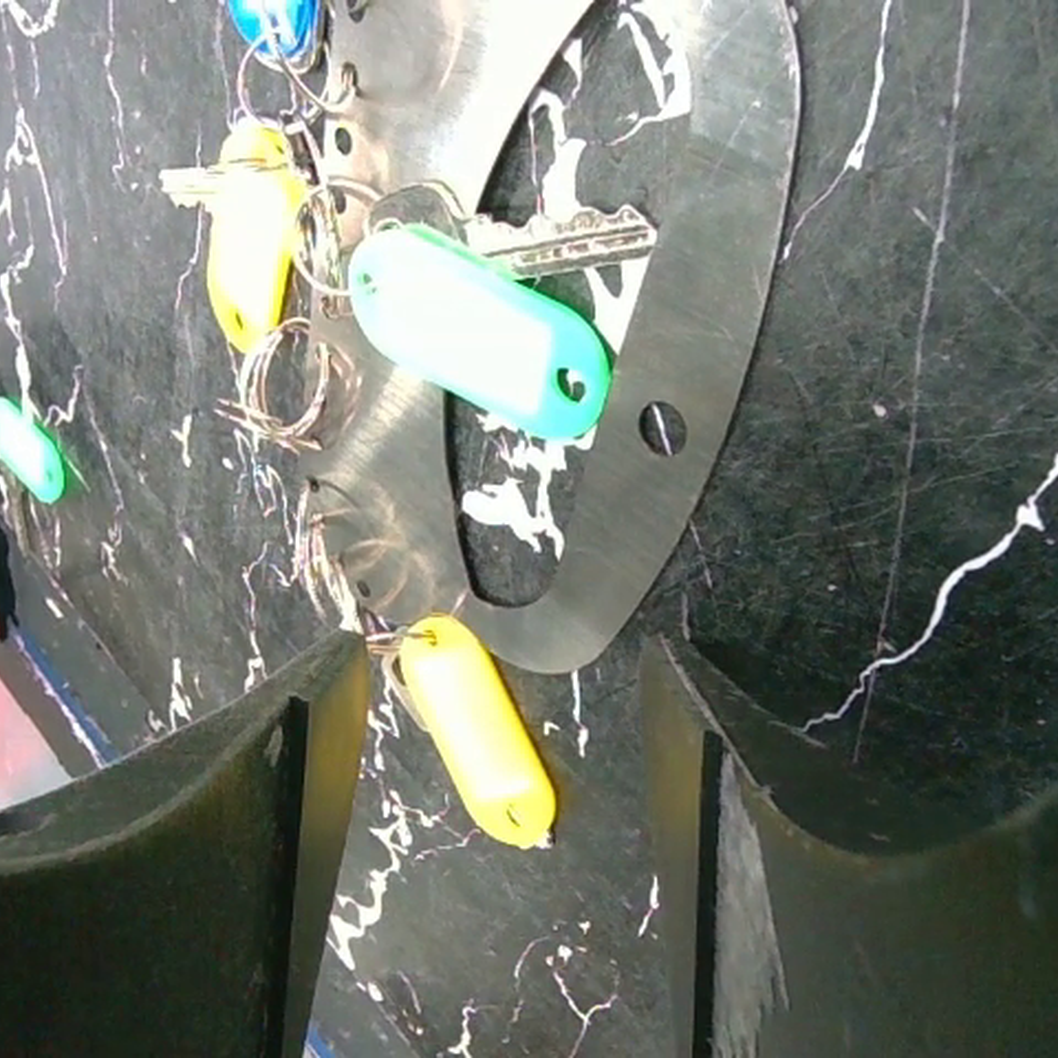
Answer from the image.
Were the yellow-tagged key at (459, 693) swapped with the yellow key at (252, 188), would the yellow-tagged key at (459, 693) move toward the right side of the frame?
no
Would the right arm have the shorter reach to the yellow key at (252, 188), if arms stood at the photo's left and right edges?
no
